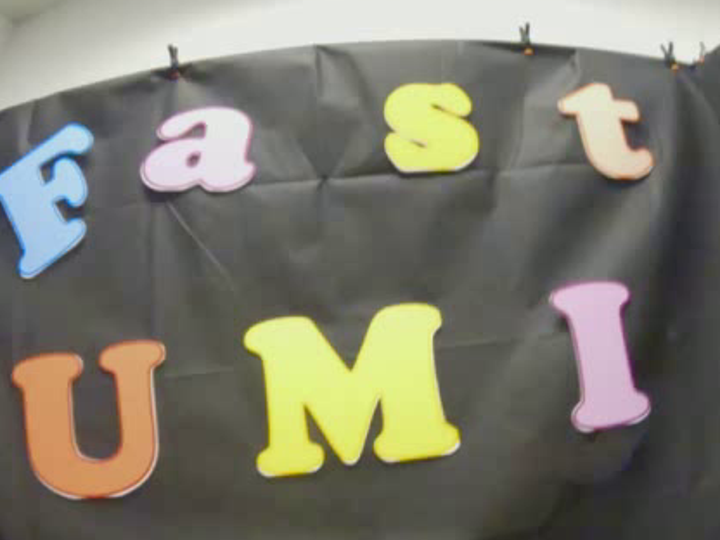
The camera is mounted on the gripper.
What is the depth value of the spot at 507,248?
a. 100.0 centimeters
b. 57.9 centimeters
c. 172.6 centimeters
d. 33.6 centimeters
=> a
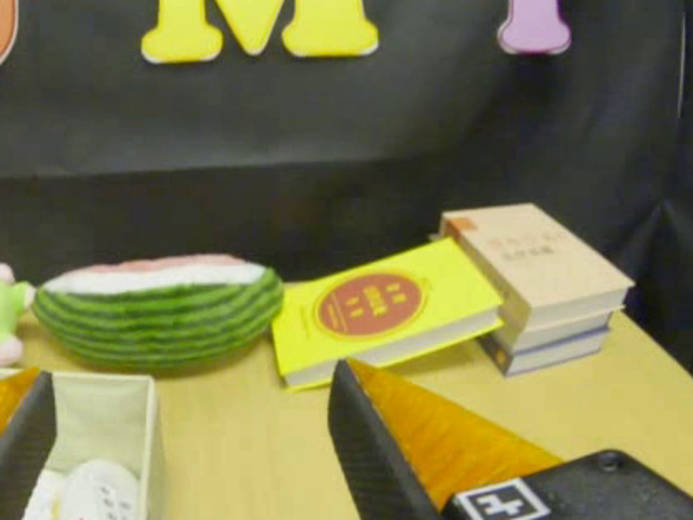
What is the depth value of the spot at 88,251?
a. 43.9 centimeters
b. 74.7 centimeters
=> b
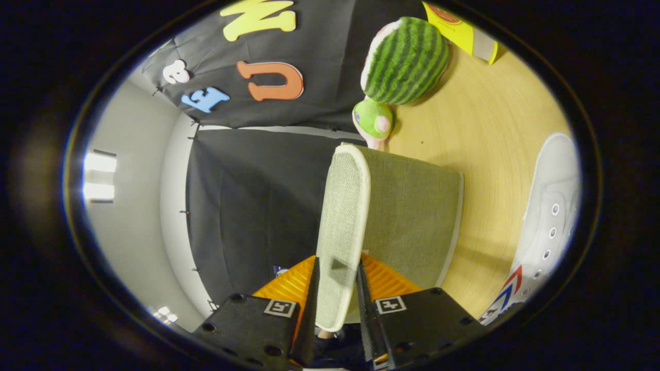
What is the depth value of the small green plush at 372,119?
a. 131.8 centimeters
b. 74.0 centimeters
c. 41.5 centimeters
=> c
